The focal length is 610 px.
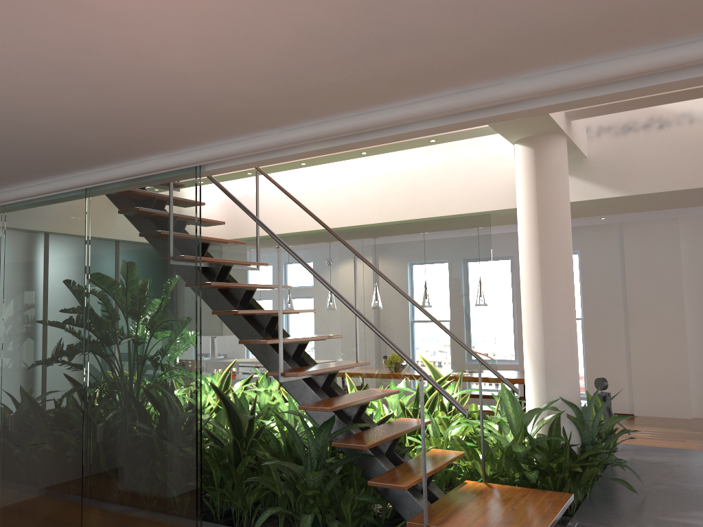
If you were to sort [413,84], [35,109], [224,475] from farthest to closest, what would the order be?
1. [224,475]
2. [35,109]
3. [413,84]

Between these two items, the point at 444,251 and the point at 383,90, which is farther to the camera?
the point at 444,251

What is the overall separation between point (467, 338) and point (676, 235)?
482cm

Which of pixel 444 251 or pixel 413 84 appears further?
pixel 444 251

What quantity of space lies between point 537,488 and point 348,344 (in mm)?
2504

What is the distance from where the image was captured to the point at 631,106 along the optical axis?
12.2ft

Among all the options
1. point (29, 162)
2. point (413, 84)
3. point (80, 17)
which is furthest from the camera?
point (29, 162)

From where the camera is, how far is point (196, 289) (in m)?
3.20

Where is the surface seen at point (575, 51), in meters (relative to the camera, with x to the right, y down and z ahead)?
(0.76, -0.72, 2.06)

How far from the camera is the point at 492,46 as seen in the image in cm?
200

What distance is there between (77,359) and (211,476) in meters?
1.08

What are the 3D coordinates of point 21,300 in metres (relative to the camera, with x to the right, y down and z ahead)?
(-2.16, 0.25, 4.00)

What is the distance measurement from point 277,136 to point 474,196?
7.98ft

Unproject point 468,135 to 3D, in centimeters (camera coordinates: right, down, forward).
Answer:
(82, -90, 426)

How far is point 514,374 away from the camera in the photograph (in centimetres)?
740

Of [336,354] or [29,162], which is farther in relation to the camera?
[336,354]

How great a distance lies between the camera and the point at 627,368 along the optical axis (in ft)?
28.0

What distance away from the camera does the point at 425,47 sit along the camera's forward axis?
200 centimetres

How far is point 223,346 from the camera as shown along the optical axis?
6342mm

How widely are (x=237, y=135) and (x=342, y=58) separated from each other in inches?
39.3

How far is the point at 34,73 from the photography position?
2.14 m

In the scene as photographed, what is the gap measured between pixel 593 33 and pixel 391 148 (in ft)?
8.74

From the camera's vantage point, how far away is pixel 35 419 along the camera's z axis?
12.6 ft
